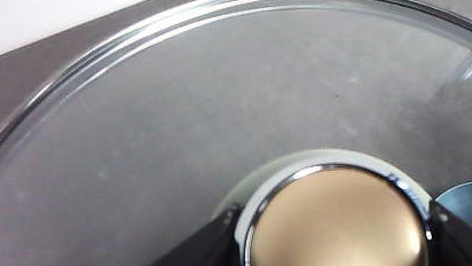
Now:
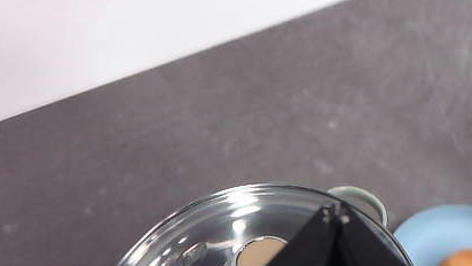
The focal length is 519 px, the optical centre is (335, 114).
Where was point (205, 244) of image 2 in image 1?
hidden
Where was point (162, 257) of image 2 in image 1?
hidden
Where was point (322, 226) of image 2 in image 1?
on the gripper
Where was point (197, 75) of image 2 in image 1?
hidden
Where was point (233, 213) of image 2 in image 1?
hidden
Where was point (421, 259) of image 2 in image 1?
hidden
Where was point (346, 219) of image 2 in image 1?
on the gripper
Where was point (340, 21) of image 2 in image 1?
out of view
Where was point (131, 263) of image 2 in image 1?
out of view
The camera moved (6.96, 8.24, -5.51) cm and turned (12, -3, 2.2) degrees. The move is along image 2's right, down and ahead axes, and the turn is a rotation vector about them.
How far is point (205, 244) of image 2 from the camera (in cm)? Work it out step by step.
Match in image 1: hidden, so can't triangulate
Depth: about 44.8 cm
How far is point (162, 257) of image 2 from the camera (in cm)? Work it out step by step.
Match in image 1: hidden, so can't triangulate
Depth: about 42.4 cm
